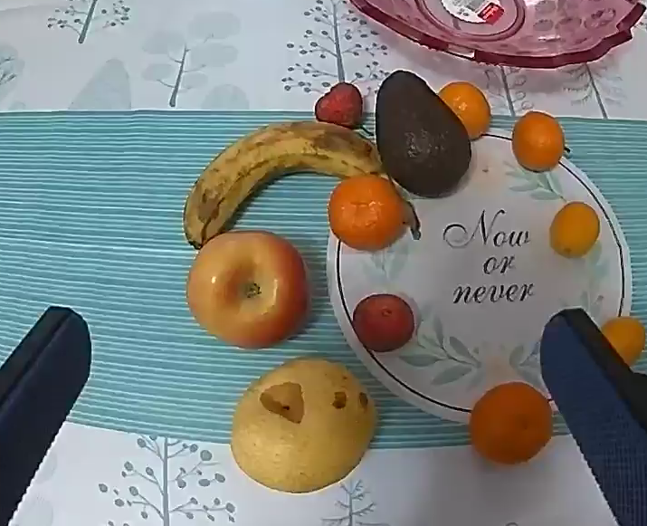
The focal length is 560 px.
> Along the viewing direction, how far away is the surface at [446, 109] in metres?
0.330 metres.
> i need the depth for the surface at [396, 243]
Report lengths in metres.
0.349 metres.
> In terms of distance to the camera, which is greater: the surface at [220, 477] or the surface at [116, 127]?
The surface at [116, 127].
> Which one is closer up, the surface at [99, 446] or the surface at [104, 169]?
The surface at [99, 446].
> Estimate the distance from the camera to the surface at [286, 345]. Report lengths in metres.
0.325 metres.
